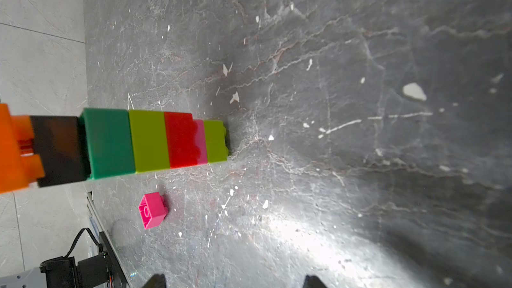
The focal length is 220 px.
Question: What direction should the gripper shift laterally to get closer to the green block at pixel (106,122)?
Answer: left

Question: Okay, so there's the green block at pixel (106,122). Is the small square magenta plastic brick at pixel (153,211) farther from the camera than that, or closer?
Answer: farther

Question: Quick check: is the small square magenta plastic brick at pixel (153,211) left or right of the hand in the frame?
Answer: left

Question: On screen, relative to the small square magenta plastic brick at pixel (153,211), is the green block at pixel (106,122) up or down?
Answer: up

